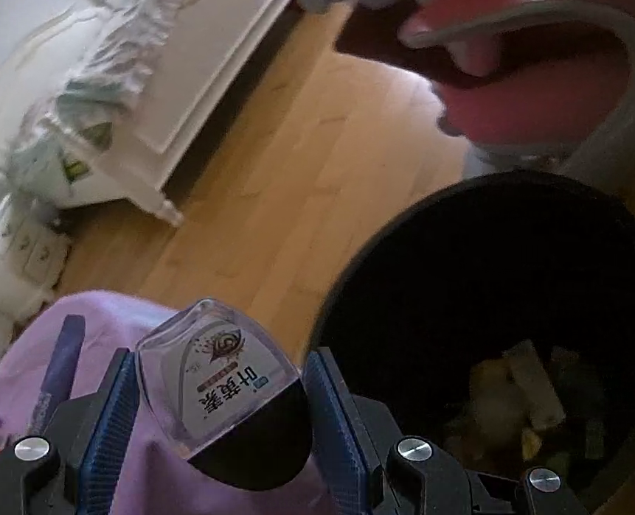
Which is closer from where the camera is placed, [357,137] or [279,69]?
[357,137]

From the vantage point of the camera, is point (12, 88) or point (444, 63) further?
point (12, 88)

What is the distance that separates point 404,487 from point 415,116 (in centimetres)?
130.6

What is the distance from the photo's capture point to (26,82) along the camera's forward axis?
9.383ft

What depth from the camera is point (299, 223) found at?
134.4cm

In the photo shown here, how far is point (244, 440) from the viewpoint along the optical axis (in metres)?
0.111

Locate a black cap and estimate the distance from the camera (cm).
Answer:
[257, 444], 11.2 cm

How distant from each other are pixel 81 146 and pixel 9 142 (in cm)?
194.5

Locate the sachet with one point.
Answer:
(66,359)

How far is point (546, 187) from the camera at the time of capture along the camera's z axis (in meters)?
0.337

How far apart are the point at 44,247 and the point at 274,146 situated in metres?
1.825

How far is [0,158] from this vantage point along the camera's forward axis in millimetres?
2763

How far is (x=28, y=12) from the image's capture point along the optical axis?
285.9 cm

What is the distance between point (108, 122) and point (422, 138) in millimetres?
1170

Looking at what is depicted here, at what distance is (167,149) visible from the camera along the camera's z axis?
179.0cm

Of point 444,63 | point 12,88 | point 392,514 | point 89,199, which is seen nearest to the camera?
point 392,514

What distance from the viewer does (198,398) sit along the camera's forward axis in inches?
4.63

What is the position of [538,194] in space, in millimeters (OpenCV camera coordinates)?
(187, -51, 348)

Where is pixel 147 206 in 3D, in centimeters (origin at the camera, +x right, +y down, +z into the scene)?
(-67.9, -20.8, 174.9)

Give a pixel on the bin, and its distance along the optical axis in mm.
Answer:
[495, 249], 424 mm
